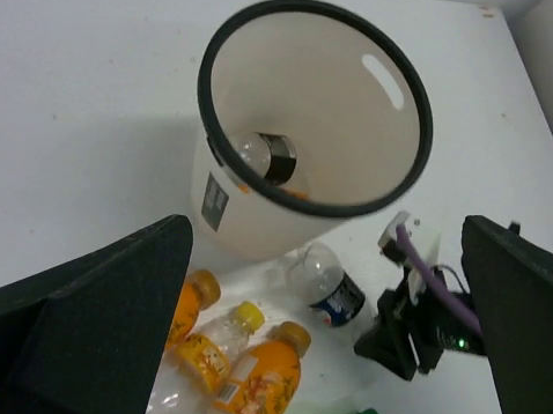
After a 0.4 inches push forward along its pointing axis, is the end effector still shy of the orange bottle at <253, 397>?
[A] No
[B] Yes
B
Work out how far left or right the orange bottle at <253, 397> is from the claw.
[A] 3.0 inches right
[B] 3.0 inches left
B
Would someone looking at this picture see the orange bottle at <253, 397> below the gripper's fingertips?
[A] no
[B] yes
B
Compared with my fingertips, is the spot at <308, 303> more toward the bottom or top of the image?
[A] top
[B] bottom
B
